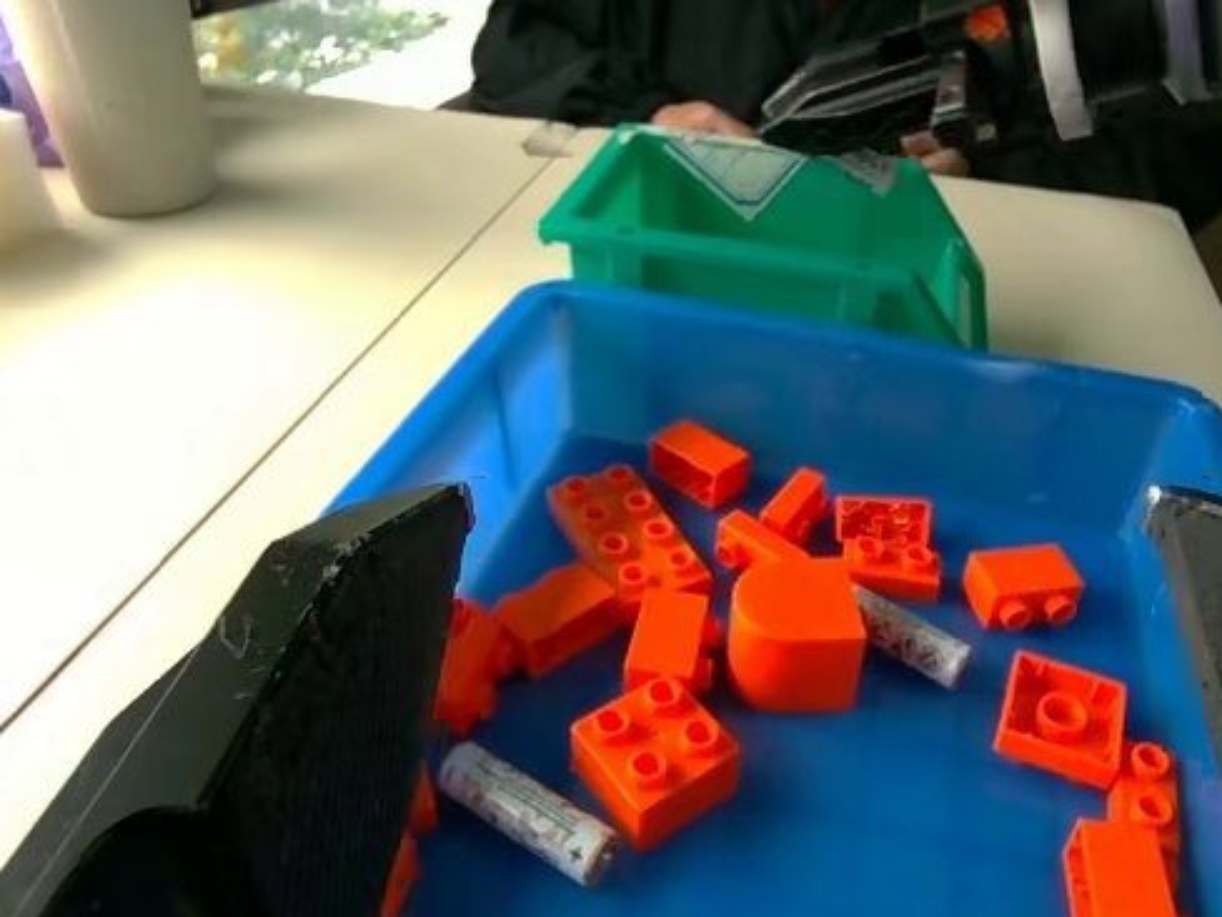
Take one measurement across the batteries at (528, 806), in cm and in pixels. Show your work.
Real size: about 1.3 cm
Endpoints: (509, 836), (543, 784)
Apparent size = sqrt((543 - 509)^2 + (836 - 784)^2) = 62 px
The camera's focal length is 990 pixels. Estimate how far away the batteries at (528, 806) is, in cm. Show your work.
Depth = focal length * real size / apparent size = 990 * 1.3 / 62 = 20.8 cm
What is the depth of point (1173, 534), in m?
0.096
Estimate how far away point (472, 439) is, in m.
0.295
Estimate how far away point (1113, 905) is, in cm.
21.4
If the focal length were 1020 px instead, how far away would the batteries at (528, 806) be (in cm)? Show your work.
Depth = focal length * real size / apparent size = 1020 * 1.3 / 62 = 21.4 cm
